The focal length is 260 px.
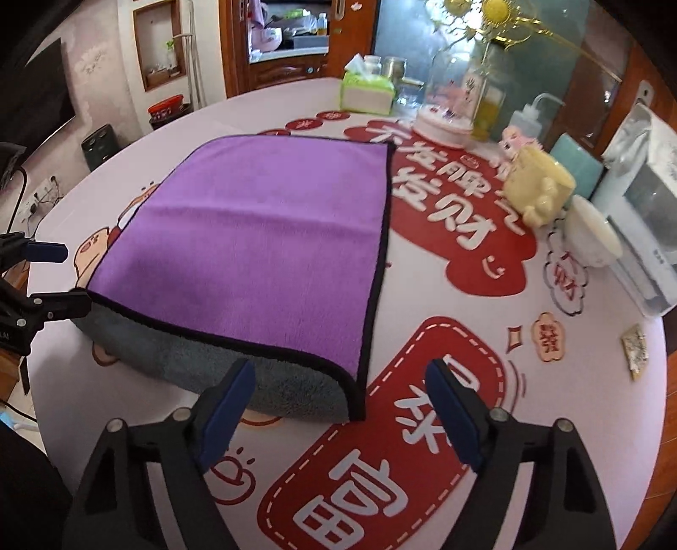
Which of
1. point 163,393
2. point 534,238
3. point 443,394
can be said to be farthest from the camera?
point 534,238

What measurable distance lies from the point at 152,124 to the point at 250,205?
136.9cm

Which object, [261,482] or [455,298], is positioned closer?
[261,482]

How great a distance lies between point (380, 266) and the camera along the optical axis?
0.694 ft

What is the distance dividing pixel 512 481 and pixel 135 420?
222mm

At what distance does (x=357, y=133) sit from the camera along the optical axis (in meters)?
0.351

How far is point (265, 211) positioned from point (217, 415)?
205mm

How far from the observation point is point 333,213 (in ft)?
0.785

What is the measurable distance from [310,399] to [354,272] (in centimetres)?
10.5

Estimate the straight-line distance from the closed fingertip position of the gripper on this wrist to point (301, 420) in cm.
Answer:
5.7

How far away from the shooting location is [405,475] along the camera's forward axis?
13.2 centimetres

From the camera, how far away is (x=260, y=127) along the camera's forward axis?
13.93 inches

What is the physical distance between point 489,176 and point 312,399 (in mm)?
397

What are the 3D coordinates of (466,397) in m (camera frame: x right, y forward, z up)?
(0.045, 0.078, -0.037)

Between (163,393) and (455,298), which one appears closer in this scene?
(163,393)

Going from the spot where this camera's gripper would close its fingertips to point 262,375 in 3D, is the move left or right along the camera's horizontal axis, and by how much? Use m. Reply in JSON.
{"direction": "left", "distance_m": 0.048}

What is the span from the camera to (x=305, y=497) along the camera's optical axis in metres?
0.122

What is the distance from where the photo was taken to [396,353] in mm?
177

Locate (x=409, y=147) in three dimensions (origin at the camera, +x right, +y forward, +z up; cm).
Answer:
(10.7, 34.1, 21.8)

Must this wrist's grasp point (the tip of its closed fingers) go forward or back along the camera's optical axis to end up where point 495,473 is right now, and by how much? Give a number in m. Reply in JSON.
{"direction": "back", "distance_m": 0.085}

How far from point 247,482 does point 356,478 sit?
2.72 inches

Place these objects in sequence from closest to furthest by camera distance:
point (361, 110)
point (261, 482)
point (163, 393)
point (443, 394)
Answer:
point (443, 394) < point (261, 482) < point (163, 393) < point (361, 110)

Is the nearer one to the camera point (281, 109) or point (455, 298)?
point (455, 298)

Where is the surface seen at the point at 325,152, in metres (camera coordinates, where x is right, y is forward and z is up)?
(-0.019, 0.300, 0.180)

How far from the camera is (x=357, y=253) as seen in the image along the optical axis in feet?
0.711

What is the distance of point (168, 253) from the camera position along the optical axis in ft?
0.671

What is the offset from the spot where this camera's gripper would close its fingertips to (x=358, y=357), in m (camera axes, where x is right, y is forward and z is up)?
(0.011, 0.042, -0.008)
